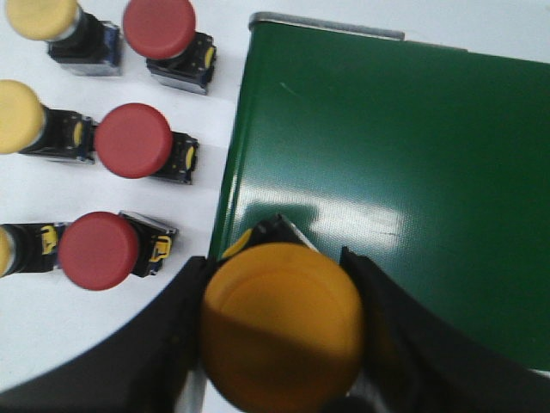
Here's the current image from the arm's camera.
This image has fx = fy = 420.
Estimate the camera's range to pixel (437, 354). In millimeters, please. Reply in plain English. The camera is separated from pixel (437, 354) by 72 mm.
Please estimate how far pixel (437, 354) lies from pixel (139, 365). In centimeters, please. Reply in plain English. Between pixel (437, 354) and pixel (139, 365), the distance is 4.9 cm.
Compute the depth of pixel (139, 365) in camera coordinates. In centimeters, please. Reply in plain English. The camera sees pixel (139, 365) at a depth of 6.6 cm.
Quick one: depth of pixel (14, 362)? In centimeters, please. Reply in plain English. Relative to the camera, pixel (14, 362) sits at a depth of 27.9 cm.
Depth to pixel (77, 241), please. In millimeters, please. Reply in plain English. Measured from the camera, pixel (77, 241) is 208 mm away.
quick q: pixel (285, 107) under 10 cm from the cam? no
